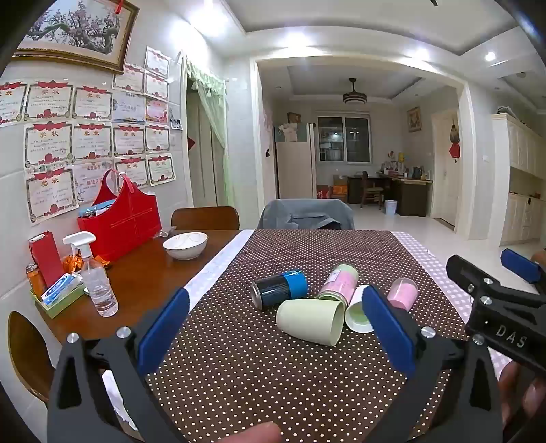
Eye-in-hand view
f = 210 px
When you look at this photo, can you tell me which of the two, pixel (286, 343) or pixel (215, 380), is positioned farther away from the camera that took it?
pixel (286, 343)

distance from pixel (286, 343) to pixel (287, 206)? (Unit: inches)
34.9

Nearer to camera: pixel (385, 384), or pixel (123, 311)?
pixel (385, 384)

